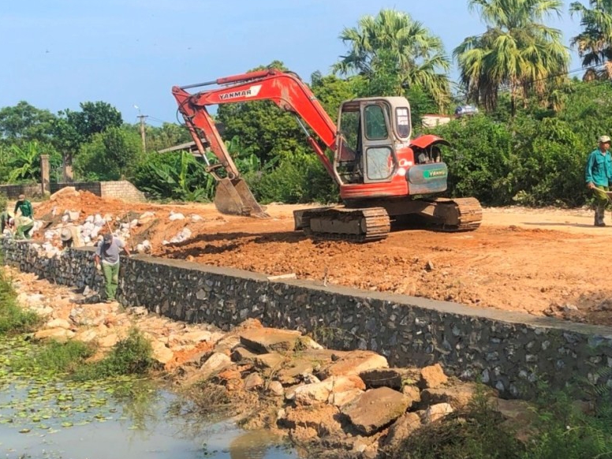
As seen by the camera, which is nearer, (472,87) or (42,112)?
(472,87)

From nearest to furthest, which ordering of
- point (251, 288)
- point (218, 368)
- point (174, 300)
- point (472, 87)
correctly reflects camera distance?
point (218, 368) → point (251, 288) → point (174, 300) → point (472, 87)

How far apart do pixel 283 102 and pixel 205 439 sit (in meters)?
8.34

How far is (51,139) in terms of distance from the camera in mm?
63113

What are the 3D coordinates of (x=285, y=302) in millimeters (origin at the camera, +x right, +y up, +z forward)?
(-292, -1023, 11949)

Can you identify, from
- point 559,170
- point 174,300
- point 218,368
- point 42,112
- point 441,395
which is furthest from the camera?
point 42,112

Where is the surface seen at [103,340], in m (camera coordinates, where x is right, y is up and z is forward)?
(-3.15, -1.72, 13.34)

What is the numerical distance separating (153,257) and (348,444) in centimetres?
1021

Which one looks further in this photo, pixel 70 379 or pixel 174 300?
pixel 174 300

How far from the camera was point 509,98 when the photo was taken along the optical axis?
3421 centimetres

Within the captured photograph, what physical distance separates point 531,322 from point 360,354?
96.2 inches

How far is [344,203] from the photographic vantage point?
589 inches

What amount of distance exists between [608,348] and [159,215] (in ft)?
60.2

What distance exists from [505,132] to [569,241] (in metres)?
12.1

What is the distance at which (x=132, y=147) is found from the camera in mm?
45181

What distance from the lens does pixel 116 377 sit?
1153 centimetres

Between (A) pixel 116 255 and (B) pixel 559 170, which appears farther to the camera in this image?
(B) pixel 559 170

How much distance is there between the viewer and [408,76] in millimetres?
40360

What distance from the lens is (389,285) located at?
36.1 ft

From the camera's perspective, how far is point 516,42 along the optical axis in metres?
33.9

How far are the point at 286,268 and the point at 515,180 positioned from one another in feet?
37.4

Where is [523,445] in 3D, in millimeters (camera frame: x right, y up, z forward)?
(1610, -1605, 6274)

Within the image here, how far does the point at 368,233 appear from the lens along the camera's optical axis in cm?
1363
